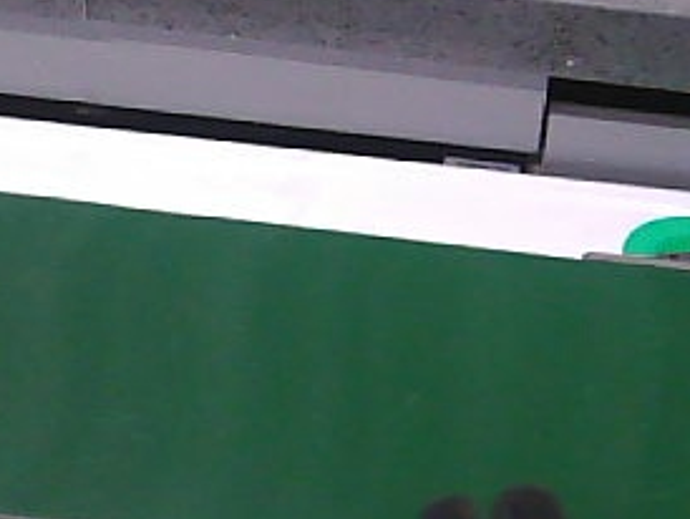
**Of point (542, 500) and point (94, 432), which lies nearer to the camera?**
Point (542, 500).

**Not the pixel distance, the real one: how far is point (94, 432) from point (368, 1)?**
Around 29.4 centimeters.

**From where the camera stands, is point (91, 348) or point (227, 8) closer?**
Point (91, 348).

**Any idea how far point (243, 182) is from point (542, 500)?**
Around 49.7 centimeters.

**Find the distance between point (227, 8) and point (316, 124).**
Around 7.2 centimeters.

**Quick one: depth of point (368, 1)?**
Around 57.4 centimeters.

